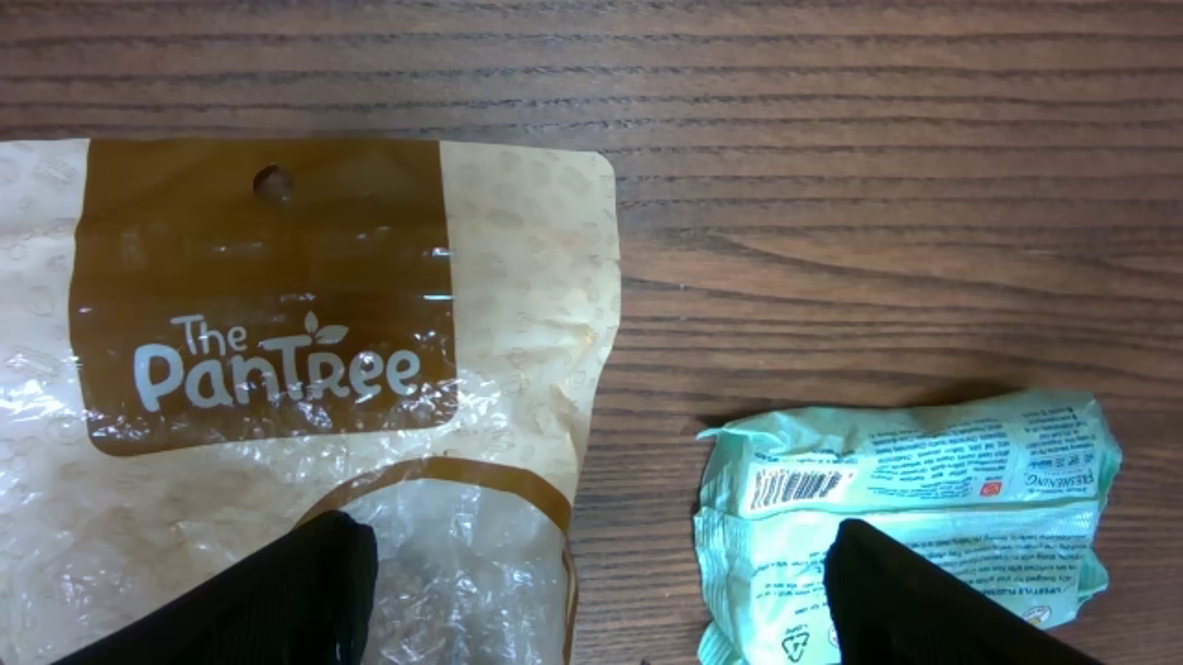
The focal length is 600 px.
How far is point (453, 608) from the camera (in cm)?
14.0
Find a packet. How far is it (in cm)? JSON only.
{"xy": [925, 499], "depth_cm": 16.7}
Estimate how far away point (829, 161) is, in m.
0.168
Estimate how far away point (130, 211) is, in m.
0.125
